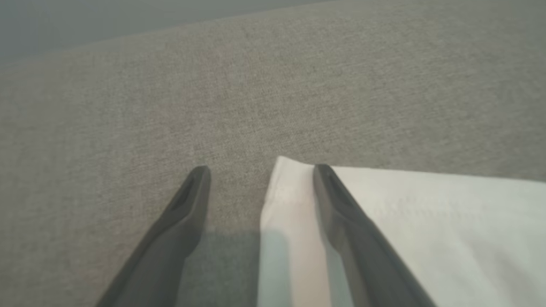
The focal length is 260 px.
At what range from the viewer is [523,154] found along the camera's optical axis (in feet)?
0.364

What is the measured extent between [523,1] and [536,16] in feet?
0.053

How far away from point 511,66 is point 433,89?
0.053 metres

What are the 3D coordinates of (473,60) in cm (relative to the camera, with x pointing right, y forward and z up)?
(11.1, 14.4, 5.1)

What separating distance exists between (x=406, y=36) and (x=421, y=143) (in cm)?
7.2

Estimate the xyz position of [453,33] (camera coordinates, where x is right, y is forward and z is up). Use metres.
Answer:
(0.107, 0.154, 0.071)

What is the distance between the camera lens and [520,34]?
15.5 centimetres

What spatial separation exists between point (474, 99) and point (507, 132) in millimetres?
22

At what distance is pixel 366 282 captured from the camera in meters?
0.064

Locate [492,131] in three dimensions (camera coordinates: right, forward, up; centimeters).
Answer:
(10.0, 11.9, 1.0)

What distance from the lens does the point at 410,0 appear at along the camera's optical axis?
0.169 m

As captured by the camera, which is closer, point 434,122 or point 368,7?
point 434,122

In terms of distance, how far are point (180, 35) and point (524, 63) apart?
0.638 feet

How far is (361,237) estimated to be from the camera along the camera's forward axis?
2.89 inches

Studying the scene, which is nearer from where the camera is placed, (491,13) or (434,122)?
(434,122)

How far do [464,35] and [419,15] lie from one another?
0.093 ft

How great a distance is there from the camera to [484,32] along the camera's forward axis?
0.155 metres

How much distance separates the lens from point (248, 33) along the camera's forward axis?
0.489ft

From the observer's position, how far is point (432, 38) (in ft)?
0.494

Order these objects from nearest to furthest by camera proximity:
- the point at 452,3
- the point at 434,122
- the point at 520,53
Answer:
the point at 434,122 < the point at 520,53 < the point at 452,3

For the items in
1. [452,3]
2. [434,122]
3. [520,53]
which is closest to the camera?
[434,122]

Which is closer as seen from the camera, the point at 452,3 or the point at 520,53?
the point at 520,53

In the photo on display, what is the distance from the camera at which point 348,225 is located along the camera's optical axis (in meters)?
0.078
